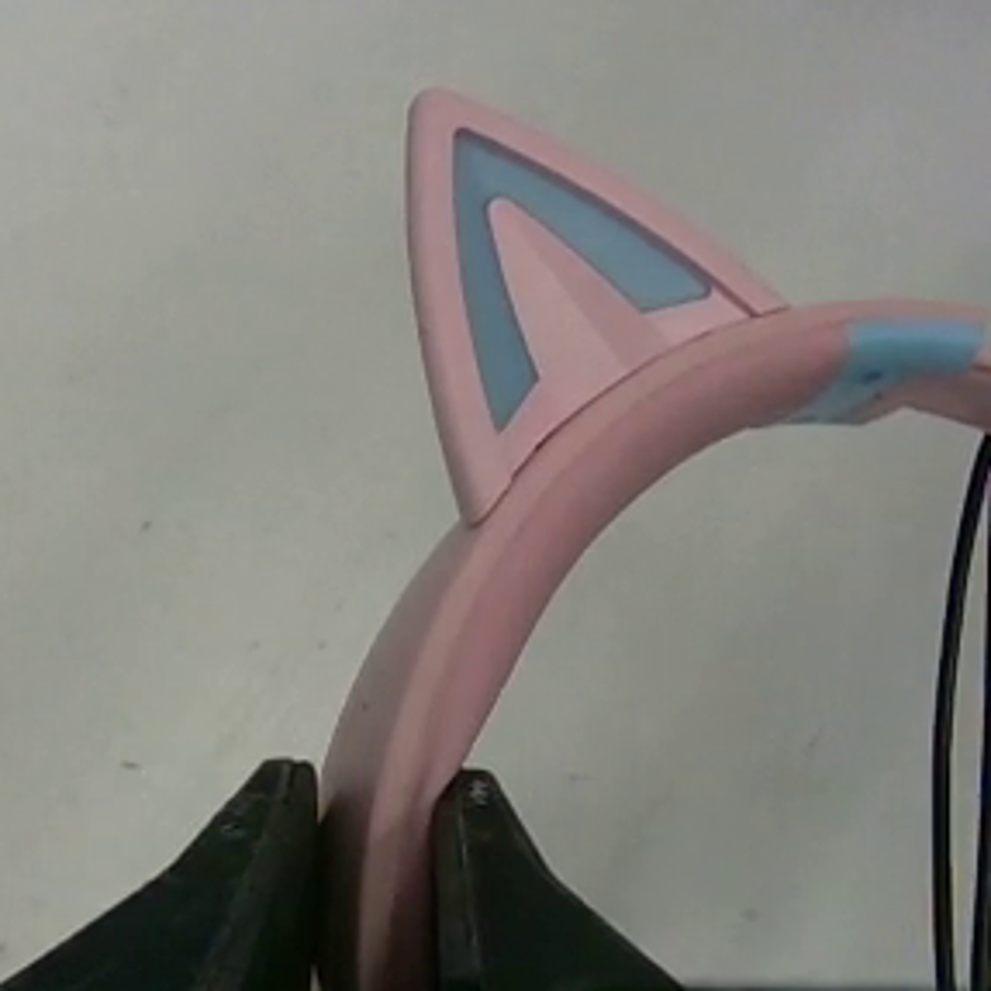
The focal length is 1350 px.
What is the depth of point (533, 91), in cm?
49.1
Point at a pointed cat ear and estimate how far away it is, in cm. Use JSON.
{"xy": [550, 277], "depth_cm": 15.3}
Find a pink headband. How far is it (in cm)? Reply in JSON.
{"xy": [599, 340], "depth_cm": 15.3}
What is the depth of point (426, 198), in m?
0.15
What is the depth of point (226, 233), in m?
0.44
